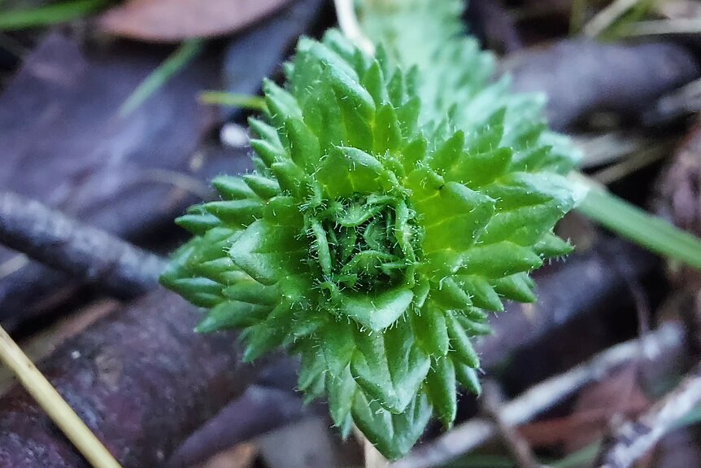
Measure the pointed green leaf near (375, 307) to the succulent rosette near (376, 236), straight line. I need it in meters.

0.004 m

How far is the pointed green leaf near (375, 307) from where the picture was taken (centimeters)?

6.0 cm

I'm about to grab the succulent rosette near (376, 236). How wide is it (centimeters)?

2.0 cm

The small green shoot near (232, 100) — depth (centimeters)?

9.2 cm

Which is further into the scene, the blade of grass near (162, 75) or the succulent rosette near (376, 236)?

The blade of grass

